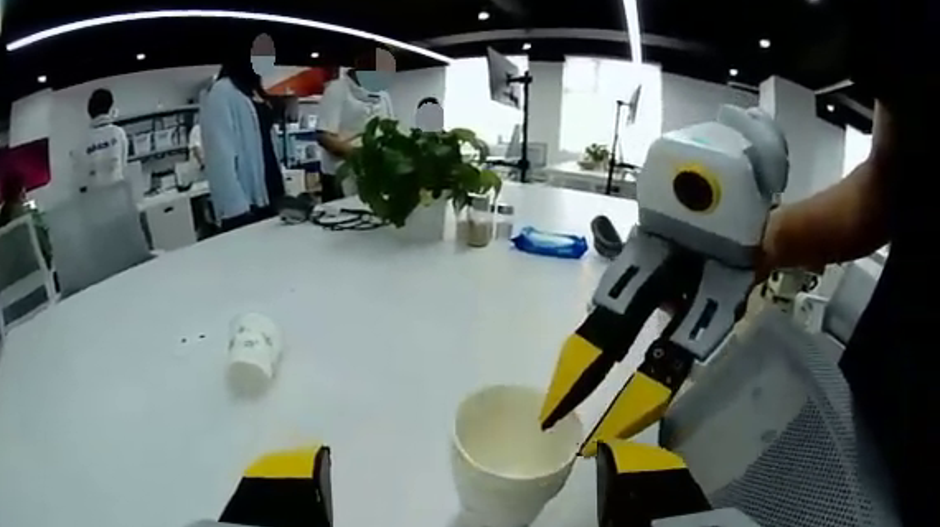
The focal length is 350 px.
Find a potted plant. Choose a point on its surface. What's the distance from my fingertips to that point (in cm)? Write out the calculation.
Where the fingertips would meet: pixel (453, 418), depth ≈ 12.4 cm
Potted plant: pixel (413, 170), depth ≈ 71.2 cm
Forward = object depth − fingertip depth = 71.2 − 12.4 = 58.8 cm
Right of the fingertips ≈ -9.8 cm
Down from the fingertips ≈ -29.3 cm
Distance = √(forward² + right² + down²) = √(58.8² + (-9.8)² + (-29.3)²) = 66.4 cm
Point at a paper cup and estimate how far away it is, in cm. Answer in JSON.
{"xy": [505, 429], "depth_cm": 21.1}
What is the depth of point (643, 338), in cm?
47.6
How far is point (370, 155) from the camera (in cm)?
72.6
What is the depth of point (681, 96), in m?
4.116
